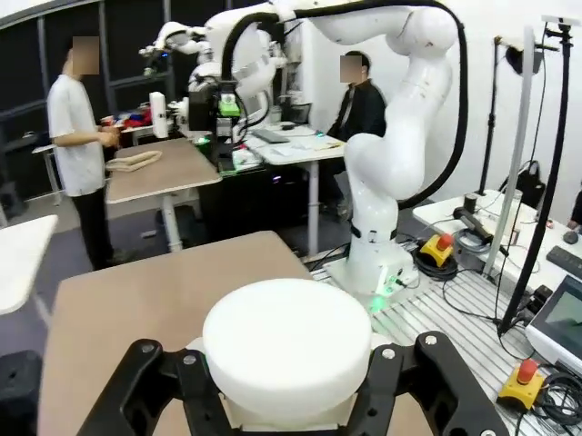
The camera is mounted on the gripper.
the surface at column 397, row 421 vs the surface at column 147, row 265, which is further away the surface at column 147, row 265
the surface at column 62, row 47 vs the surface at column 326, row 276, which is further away the surface at column 62, row 47
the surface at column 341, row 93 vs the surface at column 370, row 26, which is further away the surface at column 341, row 93
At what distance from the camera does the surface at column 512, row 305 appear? ~0.577 m
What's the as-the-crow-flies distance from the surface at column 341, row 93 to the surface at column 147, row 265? ~3.707 m
